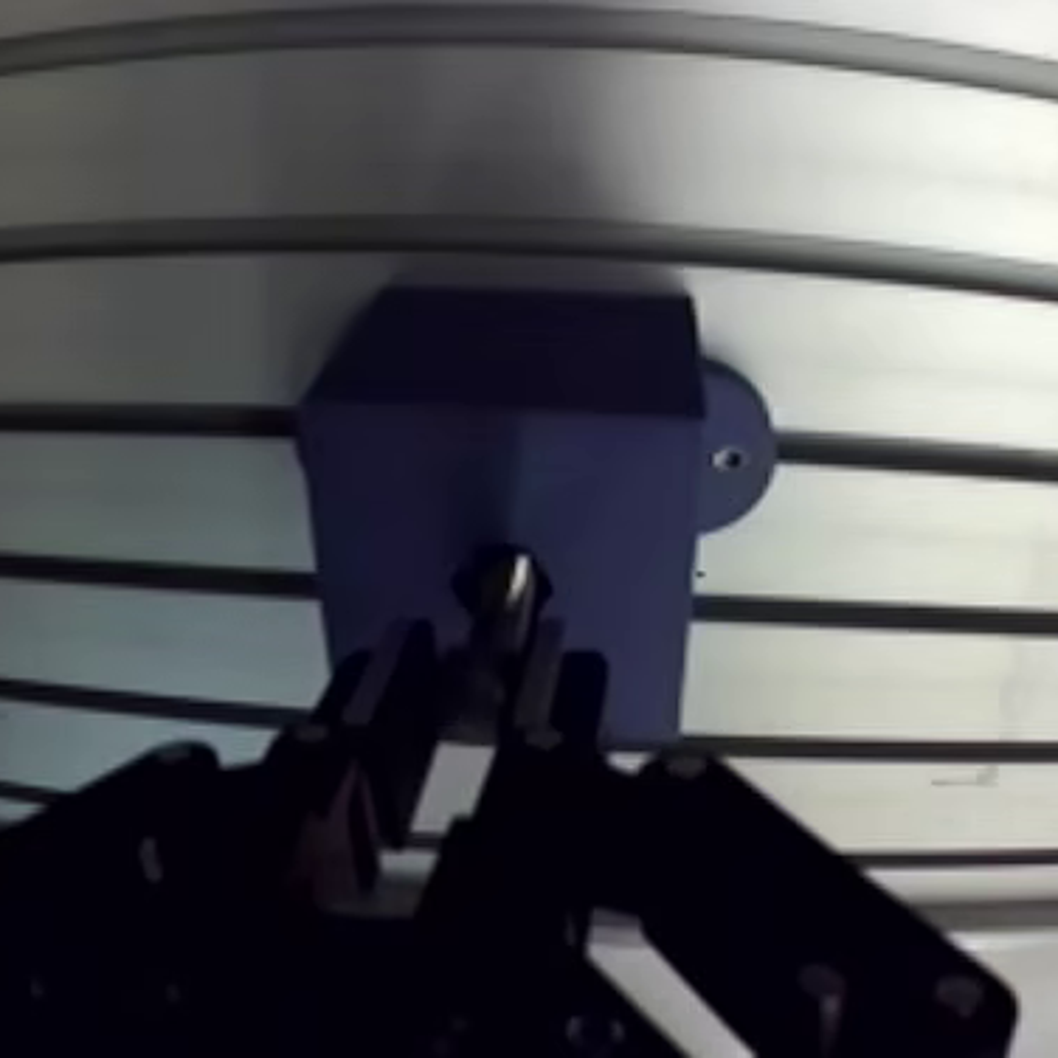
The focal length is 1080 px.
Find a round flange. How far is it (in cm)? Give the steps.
Position in the image: (738, 434)
Endpoints: (735, 518), (741, 374)
Size in pixels = √((741 − 735)² + (518 − 374)²) = 144 px
True size ≈ 3.6 cm
Distance = focal length × true size ÷ size in pixels = 1080 × 3.6 ÷ 144 = 27.0 cm
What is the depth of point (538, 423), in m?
0.190
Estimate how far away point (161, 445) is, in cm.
26.6
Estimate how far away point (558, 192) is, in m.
0.234
